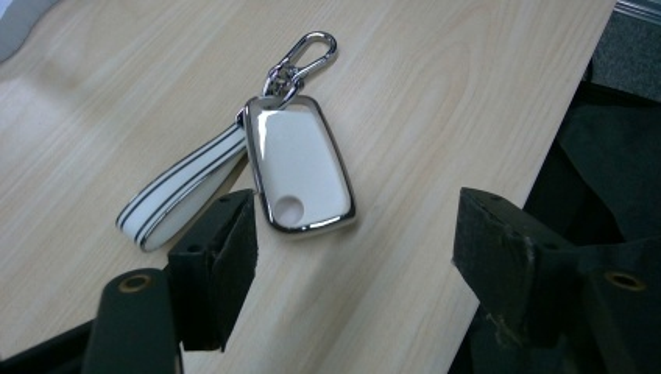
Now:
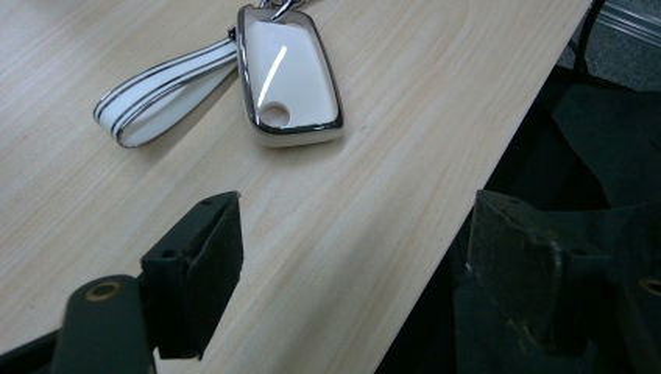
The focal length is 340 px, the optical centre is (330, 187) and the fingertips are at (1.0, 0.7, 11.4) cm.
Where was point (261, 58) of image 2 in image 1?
[270, 150]
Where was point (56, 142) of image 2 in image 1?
[82, 243]
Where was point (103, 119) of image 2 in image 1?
[126, 228]
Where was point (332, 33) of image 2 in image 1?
[337, 107]
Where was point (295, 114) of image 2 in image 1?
[308, 205]
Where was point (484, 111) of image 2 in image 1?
[493, 180]
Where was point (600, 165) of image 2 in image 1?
[612, 195]
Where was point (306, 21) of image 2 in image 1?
[310, 104]
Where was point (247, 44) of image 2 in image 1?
[255, 136]
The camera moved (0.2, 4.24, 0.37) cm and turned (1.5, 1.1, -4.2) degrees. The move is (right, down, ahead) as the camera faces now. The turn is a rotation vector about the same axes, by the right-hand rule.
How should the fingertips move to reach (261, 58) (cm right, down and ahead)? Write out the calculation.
Match in image 1: (270, 150)
Lens distortion: small
Corrected for the turn = (270, 150) rotated by (-1.5, -1.1, 4.2) degrees = (266, 154)
Shift in y = 154 - 58 = 96 px
Pixels from centre = 154 - 187 = -33 px
Depth = (focal length * move down - pixels from centre * move ahead) / shift = (340 * 4.24 - (-33) * 0.37) / 96 = (1441.6 - (-12.21)) / 96 = 1453.81 / 96 = 15.1 cm
Right of the camera = (x - centre x) * depth / focal length = (261 - 330) * 15.1 / 340 = -3.1 cm
Down from the camera = (y - centre y) * depth / focal length = (58 - 187) * 15.1 / 340 = -5.7 cm
From the fingertips = (right, down, depth) - fingertips = (-3.1, -5.7, 15.1) - (1.0, 0.7, 11.4) = (-4.1, -6.4, 3.7) cm
Is that point where the fingertips would close? no
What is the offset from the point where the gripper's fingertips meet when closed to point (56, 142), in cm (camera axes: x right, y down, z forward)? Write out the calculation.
Match in image 1: (82, 243)
Lens distortion: small
Corrected for the turn = (82, 243) rotated by (-1.5, -1.1, 4.2) degrees = (67, 234)
Shift in y = 234 - 142 = 92 px
Pixels from centre = 234 - 187 = 47 px
Depth = (focal length * move down - pixels from centre * move ahead) / shift = (340 * 4.24 - 47 * 0.37) / 92 = (1441.6 - 17.39) / 92 = 1424.21 / 92 = 15.5 cm
Right of the camera ≈ -12.7 cm
Down from the camera ≈ -2.1 cm
From the fingertips = (right, down, depth) - fingertips = (-12.7, -2.1, 15.5) - (1.0, 0.7, 11.4) = (-13.7, -2.8, 4.1) cm
Is that point where the fingertips would close? no
